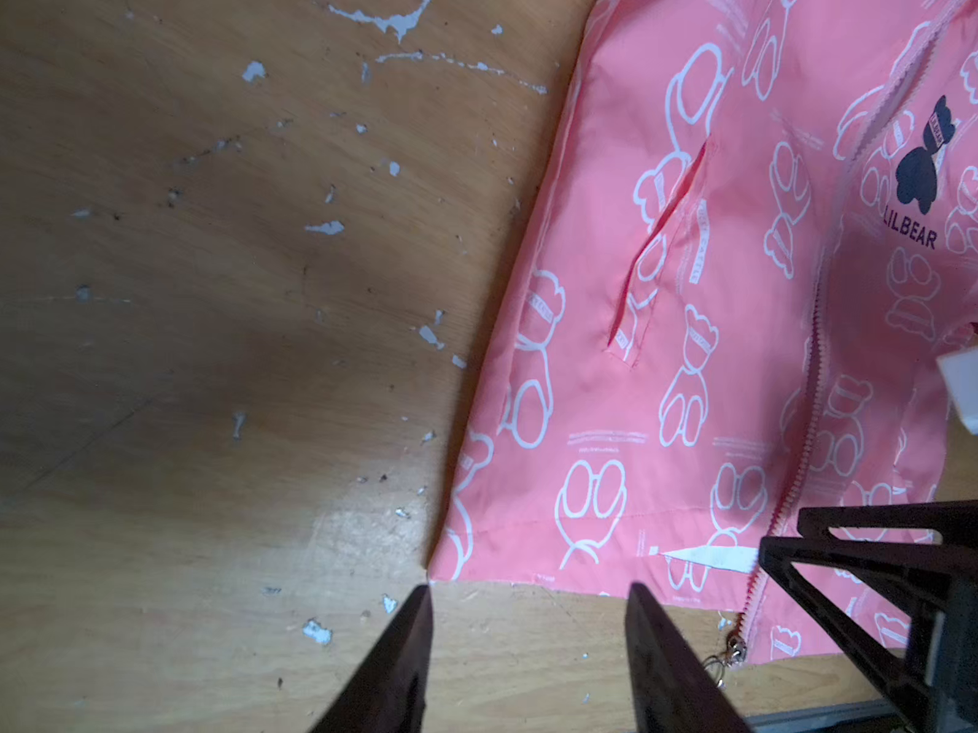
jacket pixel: (683, 381)
